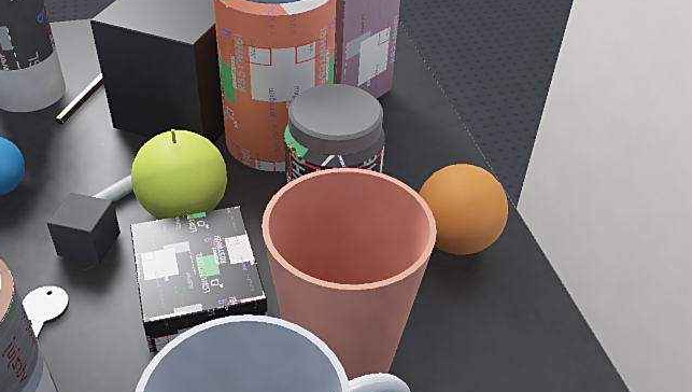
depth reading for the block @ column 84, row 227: 46.3 cm
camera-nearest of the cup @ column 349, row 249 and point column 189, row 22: the cup @ column 349, row 249
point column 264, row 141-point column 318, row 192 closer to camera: point column 318, row 192
